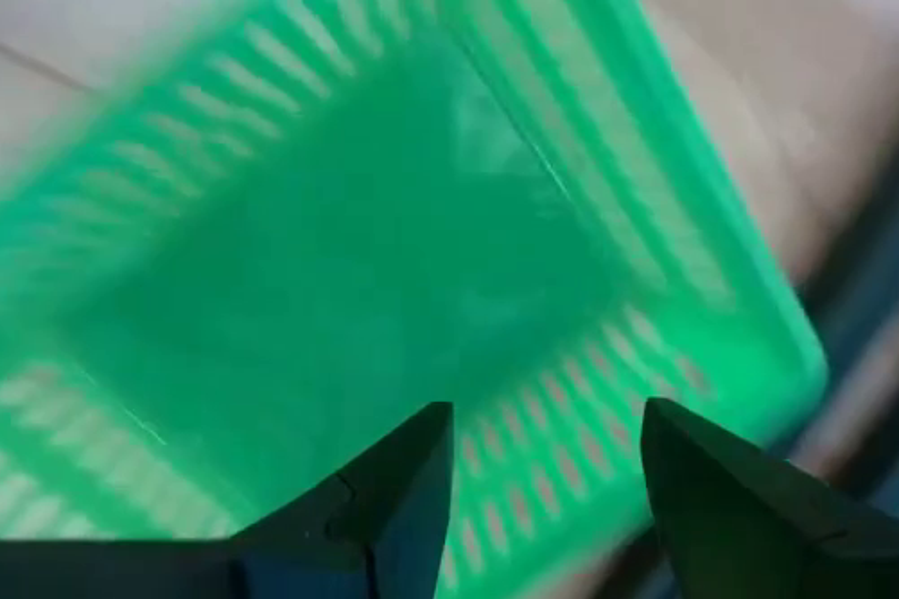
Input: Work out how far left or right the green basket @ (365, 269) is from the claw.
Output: 1.8in left
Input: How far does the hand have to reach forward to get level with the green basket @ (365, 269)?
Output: Approx. 2.0in
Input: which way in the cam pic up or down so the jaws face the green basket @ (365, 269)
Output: Up
